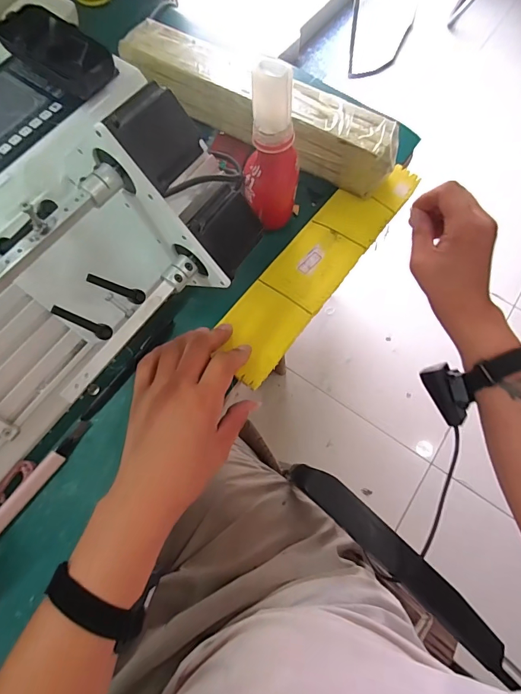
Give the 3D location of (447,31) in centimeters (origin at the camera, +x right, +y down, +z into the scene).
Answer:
(85.9, -144.7, 182.3)

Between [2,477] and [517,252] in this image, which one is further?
[517,252]

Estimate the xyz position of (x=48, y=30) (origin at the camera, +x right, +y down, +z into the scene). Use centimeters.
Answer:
(-18.6, -27.8, 34.9)

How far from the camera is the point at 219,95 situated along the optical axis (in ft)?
1.583

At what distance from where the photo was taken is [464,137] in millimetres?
1695

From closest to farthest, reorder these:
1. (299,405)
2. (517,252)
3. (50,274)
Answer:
(50,274), (299,405), (517,252)

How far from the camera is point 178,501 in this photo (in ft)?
1.086

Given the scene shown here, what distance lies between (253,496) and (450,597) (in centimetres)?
25.4

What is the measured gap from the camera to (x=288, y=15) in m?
1.605

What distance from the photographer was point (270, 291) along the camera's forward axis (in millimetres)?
441

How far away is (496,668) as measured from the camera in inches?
16.66

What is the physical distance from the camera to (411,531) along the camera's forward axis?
44.34 inches

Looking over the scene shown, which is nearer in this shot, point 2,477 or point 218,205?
point 218,205

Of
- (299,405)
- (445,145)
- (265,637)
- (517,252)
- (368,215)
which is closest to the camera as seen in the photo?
(265,637)

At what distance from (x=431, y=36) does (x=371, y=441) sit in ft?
6.073

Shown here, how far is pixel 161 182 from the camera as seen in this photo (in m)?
0.273

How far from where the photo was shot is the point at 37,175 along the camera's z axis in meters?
0.333

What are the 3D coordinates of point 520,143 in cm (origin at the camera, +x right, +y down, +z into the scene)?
(108.2, -84.7, 165.7)

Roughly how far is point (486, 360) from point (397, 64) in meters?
1.870

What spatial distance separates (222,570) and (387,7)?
2.127 metres

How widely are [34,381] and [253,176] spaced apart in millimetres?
292

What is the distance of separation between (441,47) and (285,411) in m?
1.838

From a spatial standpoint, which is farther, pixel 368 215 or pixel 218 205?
pixel 368 215
